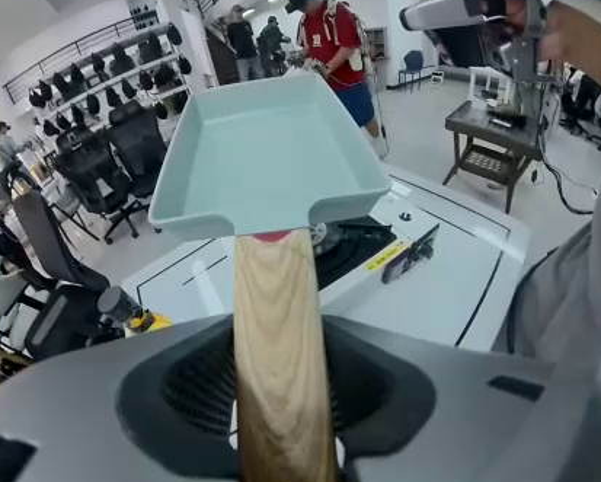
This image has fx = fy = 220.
pan (x, y) ... (268, 153)
true distance point (83, 127) to point (172, 252) ... 177.5 centimeters
